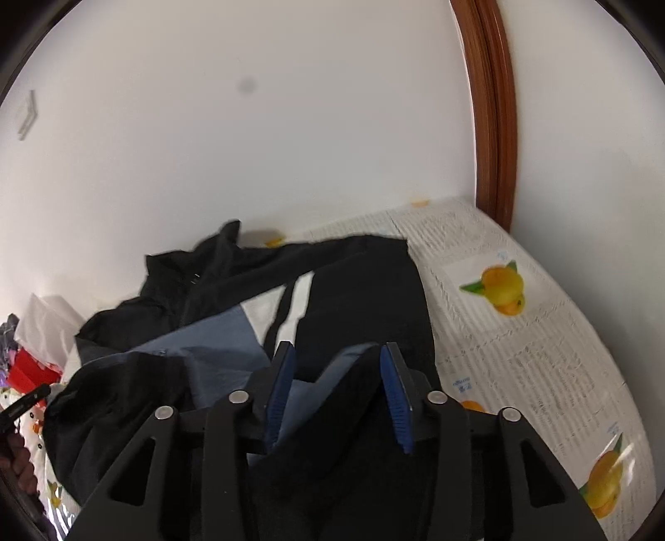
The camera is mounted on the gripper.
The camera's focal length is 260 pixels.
The jacket at column 357, row 291 lies at roughly 258 mm from the camera.
Between the point at column 242, row 408 and the point at column 295, row 227, the object deeper in the scene is the point at column 295, row 227.
The estimated depth of the striped panel at column 290, row 303 from the camera is 268 mm.
The depth of the point at column 427, row 446 is 61 mm.
The distance between the lens and the point at column 277, row 322 is 254 mm.
The point at column 291, row 286 has a depth from the camera of 287 mm.
Taking depth into account, the point at column 252, row 72 and the striped panel at column 290, row 303 are 302 mm apart.
